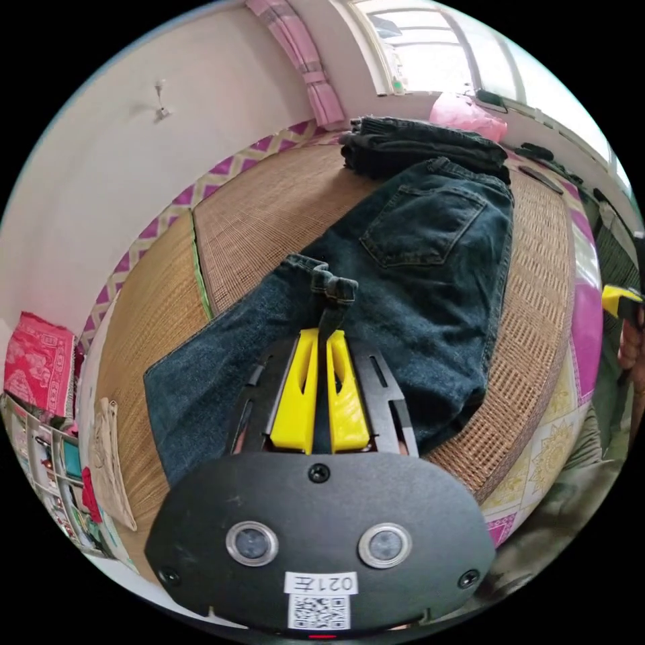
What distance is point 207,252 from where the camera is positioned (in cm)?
60.3

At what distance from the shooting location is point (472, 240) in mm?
224

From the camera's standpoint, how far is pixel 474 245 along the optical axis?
0.221m

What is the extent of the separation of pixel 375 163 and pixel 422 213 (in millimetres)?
296

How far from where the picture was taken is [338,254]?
326mm

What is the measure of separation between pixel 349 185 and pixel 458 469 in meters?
0.732

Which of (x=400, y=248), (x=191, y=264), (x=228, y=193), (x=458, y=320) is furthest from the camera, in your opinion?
(x=228, y=193)

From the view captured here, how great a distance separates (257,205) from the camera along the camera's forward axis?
0.685 m

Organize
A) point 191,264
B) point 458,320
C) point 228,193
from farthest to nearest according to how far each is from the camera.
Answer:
1. point 228,193
2. point 191,264
3. point 458,320

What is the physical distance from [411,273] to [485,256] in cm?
12.8

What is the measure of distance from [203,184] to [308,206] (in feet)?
6.289

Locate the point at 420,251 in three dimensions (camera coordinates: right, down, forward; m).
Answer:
(0.148, -0.118, 0.255)

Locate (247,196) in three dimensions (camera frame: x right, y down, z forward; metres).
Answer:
(-0.417, -0.714, 0.833)

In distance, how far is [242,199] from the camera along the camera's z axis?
830 mm

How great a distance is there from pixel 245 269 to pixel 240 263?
44 mm

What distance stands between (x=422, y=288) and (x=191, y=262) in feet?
2.643

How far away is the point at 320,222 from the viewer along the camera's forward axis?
0.440 meters

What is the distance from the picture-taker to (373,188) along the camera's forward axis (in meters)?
0.463

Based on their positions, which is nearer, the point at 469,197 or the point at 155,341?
the point at 469,197

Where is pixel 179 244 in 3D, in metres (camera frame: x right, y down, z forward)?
(-0.882, -0.510, 0.882)

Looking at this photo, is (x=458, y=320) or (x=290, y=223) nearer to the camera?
(x=458, y=320)

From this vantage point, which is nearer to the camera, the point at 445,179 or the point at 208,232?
the point at 445,179

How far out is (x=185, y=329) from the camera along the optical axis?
1.364ft
